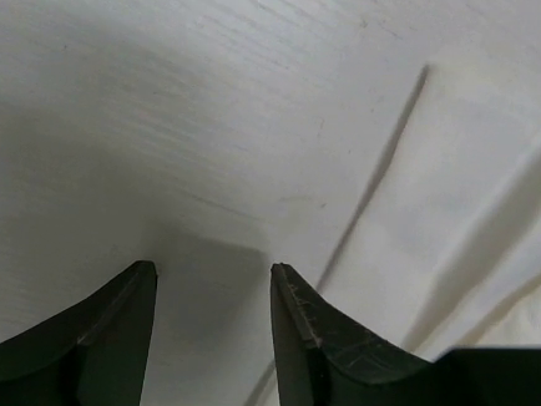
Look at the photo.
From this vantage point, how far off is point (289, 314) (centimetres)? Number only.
11

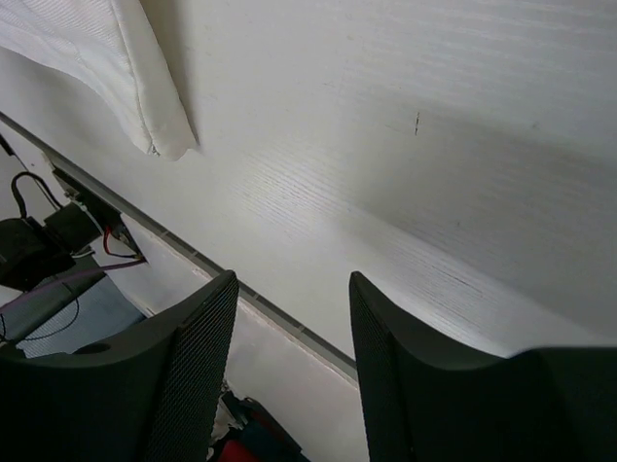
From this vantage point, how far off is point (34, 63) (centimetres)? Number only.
35

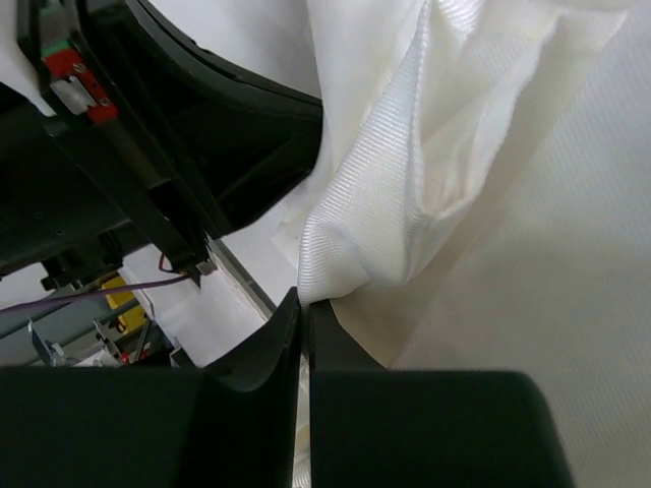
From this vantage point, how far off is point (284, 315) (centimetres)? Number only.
11

